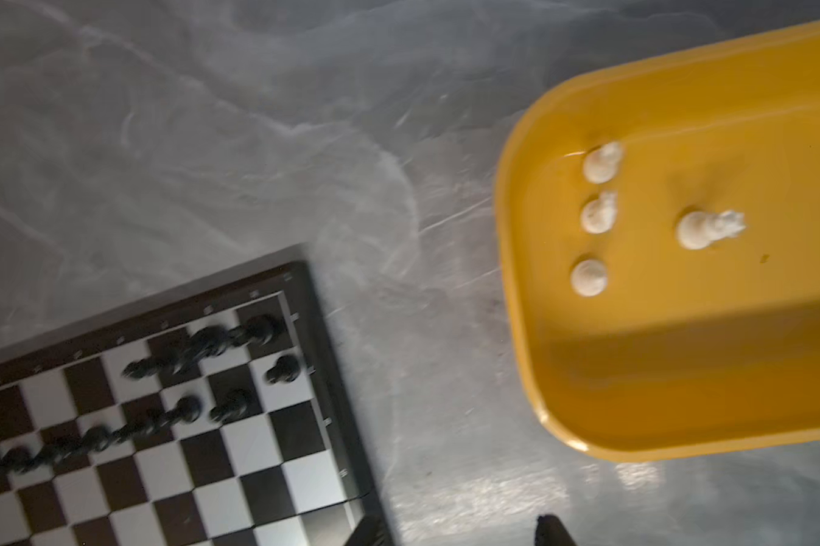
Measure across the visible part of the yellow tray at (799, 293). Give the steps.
Physical size ≈ 16.5 cm
Opposite edges: (765, 34), (818, 438)
Size in pixels = √((818 - 765)² + (438 - 34)²) = 407 px
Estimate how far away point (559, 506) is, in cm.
26.2
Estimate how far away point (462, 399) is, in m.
0.262
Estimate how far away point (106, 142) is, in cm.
27.0
